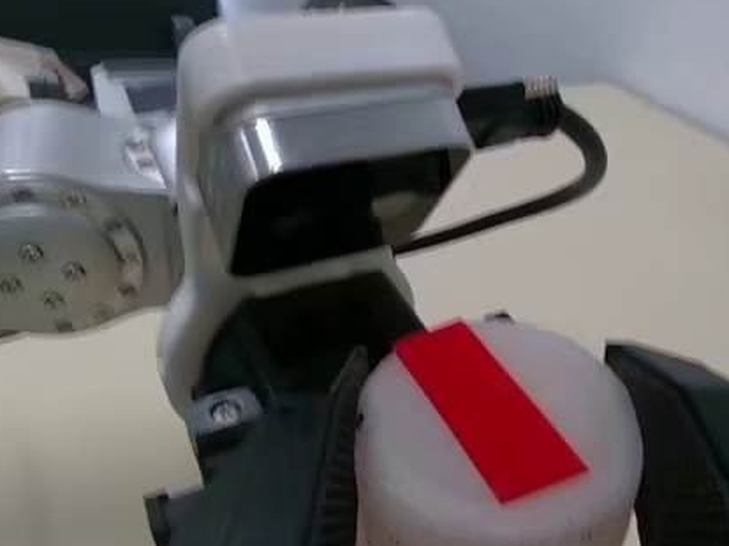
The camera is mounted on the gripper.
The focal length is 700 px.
What's the depth of the cap seen at (493, 450) in this frame? [centimetres] Round it. Answer: 9 centimeters
what is distance of the point at (224, 55) to the camera
[centimetres] Round it. Answer: 12 centimeters
Depth to the point at (110, 247), please. [centimetres] Round it. Answer: 21 centimeters
